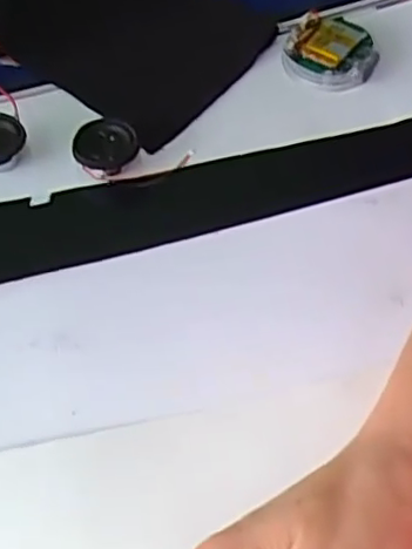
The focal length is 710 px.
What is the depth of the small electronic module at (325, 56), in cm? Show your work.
Edges: (282, 52), (379, 53)
True size: about 6.0 cm
Apparent size = sqrt((379 - 282)^2 + (53 - 52)^2) = 97 px
Distance from the camera = focal length * true size / apparent size = 710 * 6.0 / 97 = 43.9 cm
